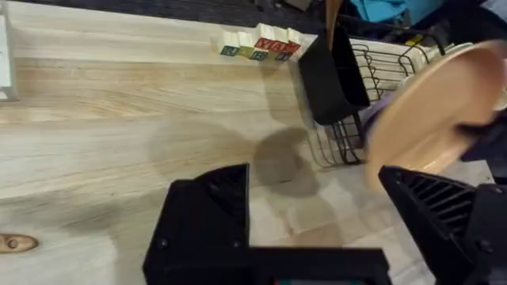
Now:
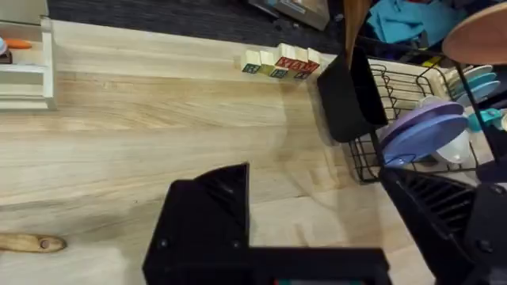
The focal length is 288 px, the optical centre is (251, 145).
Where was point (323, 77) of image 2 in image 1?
[304, 59]
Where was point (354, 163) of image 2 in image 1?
[337, 146]
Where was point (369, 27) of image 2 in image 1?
[352, 6]
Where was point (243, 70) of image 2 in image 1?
[221, 53]
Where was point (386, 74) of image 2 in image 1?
[368, 54]
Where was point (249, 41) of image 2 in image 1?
[229, 22]
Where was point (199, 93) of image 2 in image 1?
[175, 78]
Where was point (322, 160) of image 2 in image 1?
[304, 144]
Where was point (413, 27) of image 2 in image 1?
[396, 5]
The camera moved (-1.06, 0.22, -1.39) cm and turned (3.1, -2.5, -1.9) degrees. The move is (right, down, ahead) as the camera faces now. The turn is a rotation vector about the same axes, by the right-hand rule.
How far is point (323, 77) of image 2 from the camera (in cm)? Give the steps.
In image 1: (304, 59)
Lens distortion: small
With the camera's turn undone = (304, 59) rotated by (-3.1, 2.5, 1.9) degrees = (319, 77)
Disparity in x = 319 - 323 = -4 px, too small to triangulate
Depth by eye: about 56.6 cm
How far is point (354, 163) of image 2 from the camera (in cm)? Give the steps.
In image 1: (337, 146)
Lens distortion: small
With the camera's turn undone = (337, 146) rotated by (-3.1, 2.5, 1.9) degrees = (351, 165)
Disparity in x = 351 - 354 = -3 px, too small to triangulate
Depth by eye: about 60.6 cm
